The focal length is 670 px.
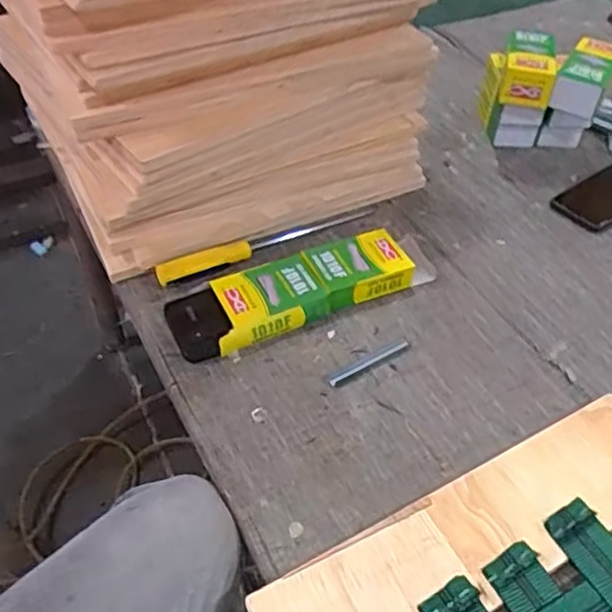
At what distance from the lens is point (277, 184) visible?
0.808m

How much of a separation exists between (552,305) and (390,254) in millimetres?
191

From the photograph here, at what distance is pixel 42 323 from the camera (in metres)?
1.377

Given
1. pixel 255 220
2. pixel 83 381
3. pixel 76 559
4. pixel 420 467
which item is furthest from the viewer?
pixel 83 381

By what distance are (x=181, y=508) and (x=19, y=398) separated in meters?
0.869

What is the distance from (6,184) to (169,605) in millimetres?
1551

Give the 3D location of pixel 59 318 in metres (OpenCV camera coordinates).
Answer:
(-0.510, 0.025, 1.378)

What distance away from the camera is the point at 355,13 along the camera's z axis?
0.728m

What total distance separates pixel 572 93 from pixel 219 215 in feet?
1.643

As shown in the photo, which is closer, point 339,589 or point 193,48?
point 339,589

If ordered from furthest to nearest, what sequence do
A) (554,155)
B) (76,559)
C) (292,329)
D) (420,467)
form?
(554,155)
(292,329)
(420,467)
(76,559)

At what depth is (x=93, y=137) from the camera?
68.2 centimetres

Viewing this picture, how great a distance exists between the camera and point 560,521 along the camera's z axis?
0.564 metres

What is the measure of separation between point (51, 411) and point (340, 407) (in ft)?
2.655

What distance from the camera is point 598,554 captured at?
21.61 inches

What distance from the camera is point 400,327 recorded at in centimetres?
72.9

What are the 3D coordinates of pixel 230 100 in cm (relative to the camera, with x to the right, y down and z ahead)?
(-8.1, -22.2, 71.6)

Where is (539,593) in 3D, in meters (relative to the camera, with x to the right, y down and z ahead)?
(0.179, 0.221, 0.522)

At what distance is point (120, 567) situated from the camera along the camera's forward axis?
510 mm

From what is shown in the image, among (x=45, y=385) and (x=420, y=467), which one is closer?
(x=420, y=467)

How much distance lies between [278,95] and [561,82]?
39.8cm

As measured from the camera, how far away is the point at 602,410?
649mm

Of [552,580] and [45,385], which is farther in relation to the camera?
[45,385]
